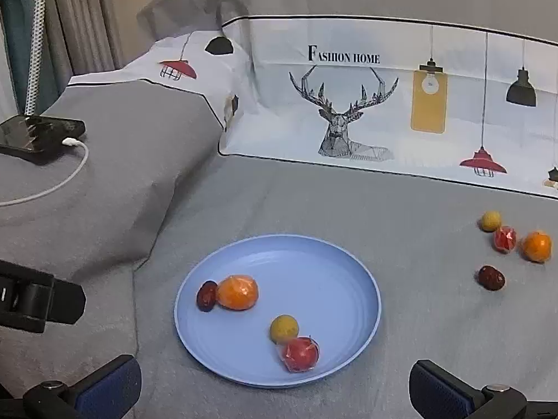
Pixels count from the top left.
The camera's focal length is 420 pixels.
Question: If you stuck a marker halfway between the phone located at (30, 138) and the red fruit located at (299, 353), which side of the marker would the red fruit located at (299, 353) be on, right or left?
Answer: Right

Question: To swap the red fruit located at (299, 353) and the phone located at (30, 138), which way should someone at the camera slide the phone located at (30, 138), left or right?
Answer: Right

